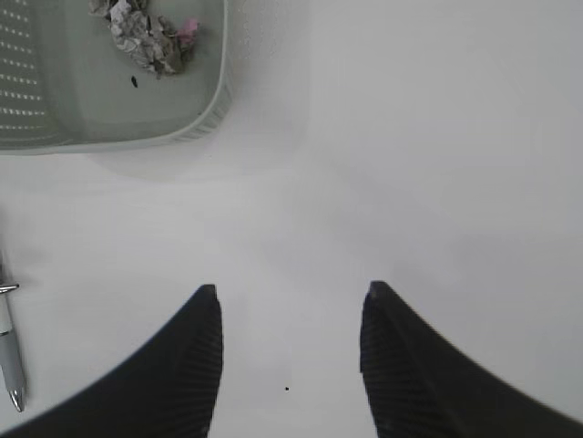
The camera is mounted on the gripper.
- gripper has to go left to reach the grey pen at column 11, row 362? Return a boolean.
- True
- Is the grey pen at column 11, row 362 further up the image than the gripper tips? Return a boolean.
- False.
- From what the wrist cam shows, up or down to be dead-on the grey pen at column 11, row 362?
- Go down to aim at the grey pen at column 11, row 362.
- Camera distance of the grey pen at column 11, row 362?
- About 0.304 m from the camera.
